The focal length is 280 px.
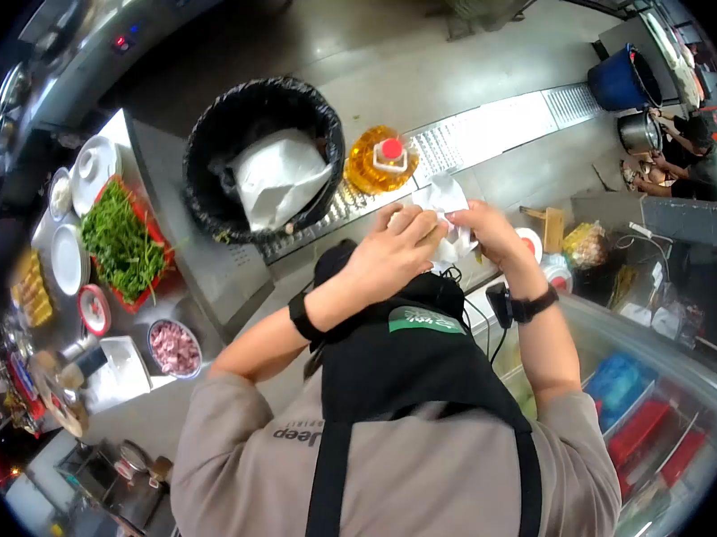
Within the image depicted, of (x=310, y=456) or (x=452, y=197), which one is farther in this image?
(x=452, y=197)

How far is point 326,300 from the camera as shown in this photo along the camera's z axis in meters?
0.34

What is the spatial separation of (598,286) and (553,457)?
5.146 feet

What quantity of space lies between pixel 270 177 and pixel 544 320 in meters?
0.84

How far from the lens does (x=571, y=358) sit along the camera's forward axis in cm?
29.4

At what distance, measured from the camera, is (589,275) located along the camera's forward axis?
1.14 m

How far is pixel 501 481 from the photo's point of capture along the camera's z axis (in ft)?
0.48

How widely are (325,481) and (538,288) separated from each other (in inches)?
13.20

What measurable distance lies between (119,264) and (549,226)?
1.82m

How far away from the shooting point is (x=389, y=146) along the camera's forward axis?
33.24 inches

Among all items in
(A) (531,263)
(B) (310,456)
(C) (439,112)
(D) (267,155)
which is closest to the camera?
(B) (310,456)

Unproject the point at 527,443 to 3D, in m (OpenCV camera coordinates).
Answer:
(0.156, 0.162, 0.181)

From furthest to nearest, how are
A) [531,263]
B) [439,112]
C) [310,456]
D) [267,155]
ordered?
[439,112]
[267,155]
[531,263]
[310,456]

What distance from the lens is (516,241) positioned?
0.31 m

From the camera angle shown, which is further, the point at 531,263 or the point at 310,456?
the point at 531,263

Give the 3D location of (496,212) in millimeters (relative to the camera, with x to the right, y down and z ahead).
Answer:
(180, -73, 322)

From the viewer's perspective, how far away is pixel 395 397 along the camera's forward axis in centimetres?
23.4

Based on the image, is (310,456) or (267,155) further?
(267,155)

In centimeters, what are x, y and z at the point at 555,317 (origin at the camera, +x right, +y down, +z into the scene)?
(27.4, 6.8, 30.8)

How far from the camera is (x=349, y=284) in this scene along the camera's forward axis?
334mm

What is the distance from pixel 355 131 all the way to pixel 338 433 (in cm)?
143.8

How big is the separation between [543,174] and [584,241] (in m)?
0.53

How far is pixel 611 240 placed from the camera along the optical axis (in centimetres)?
117.4
